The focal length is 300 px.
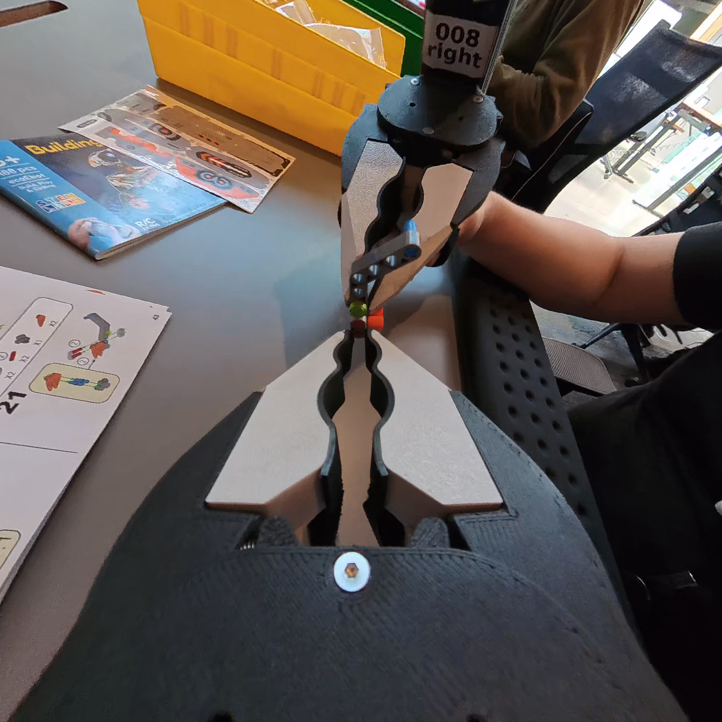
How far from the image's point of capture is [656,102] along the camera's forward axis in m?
0.806

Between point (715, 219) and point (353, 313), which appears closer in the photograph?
point (353, 313)

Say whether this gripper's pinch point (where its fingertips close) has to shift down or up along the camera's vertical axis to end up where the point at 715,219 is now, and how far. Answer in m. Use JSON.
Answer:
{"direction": "up", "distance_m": 0.581}

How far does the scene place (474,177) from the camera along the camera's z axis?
17.2 cm

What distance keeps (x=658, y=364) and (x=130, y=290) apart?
2277mm

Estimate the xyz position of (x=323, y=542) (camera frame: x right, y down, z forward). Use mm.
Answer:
(-21, 100, 167)

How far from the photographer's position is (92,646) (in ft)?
0.150

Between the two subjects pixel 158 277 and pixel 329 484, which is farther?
pixel 158 277

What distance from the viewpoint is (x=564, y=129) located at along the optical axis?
0.889 m

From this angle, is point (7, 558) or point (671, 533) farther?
point (671, 533)

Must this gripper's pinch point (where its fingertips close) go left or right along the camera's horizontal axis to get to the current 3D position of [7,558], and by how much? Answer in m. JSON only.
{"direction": "left", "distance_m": 0.137}

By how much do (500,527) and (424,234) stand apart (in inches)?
5.53

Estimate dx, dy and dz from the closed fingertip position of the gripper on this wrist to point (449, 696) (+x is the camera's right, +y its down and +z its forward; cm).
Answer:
(1.2, 5.7, -11.4)

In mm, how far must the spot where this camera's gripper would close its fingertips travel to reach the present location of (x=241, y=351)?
100

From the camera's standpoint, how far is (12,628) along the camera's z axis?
116 millimetres

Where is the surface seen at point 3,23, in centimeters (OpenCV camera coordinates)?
(-36.3, -34.2, 30.7)

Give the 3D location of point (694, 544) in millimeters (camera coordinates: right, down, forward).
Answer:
(264, 145, 240)

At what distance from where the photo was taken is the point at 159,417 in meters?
0.171

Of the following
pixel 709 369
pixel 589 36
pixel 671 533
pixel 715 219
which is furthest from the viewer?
pixel 715 219

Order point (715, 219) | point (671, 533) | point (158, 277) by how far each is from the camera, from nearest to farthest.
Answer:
point (158, 277), point (671, 533), point (715, 219)

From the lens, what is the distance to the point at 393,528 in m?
0.184

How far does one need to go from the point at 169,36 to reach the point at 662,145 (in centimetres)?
594.9

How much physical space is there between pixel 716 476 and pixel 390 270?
0.323 metres

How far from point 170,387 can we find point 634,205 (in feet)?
17.774

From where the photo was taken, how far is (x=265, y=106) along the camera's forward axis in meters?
0.361

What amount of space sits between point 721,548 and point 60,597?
0.410m

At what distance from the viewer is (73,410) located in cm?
15.7
